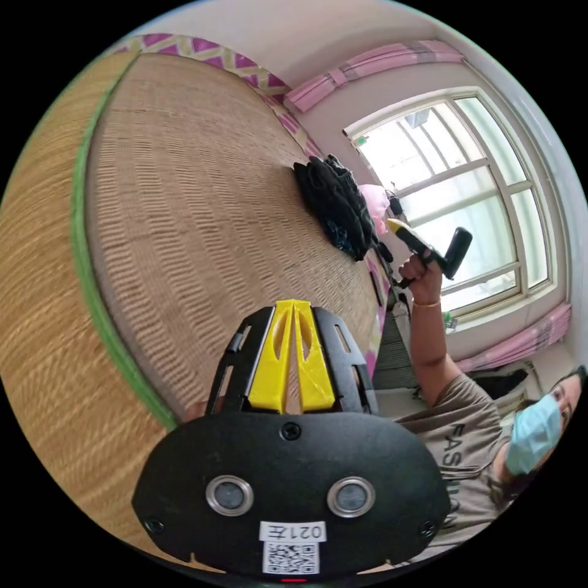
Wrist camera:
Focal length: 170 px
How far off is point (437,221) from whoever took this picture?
about 122 centimeters

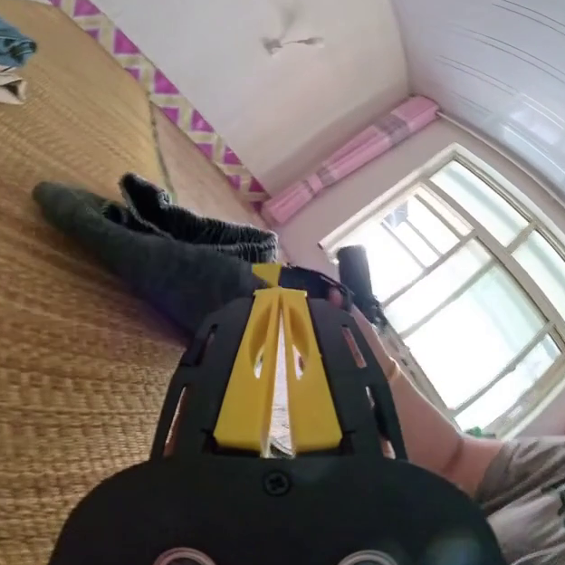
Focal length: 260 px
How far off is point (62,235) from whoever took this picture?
about 21 centimeters

